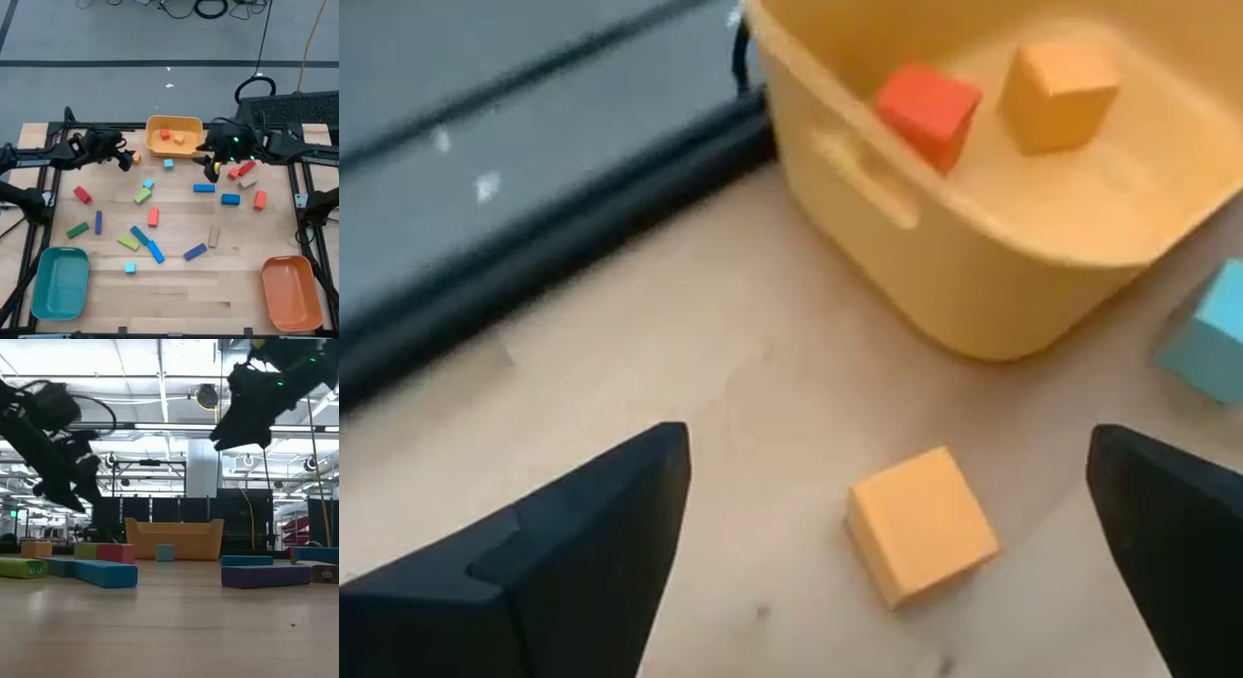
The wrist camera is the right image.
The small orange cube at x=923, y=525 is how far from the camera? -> ~16.4 cm
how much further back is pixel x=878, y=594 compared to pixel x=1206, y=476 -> ~10.2 cm
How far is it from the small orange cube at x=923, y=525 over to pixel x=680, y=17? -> ~183.6 cm
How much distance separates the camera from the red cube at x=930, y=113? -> ~23.0 cm
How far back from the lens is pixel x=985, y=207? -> ~24.7 cm
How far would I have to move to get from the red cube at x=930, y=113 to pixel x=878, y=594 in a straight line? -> ~15.9 cm
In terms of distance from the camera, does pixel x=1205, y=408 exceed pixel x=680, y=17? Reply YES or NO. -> NO
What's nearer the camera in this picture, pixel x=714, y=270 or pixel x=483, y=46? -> Pixel x=714, y=270
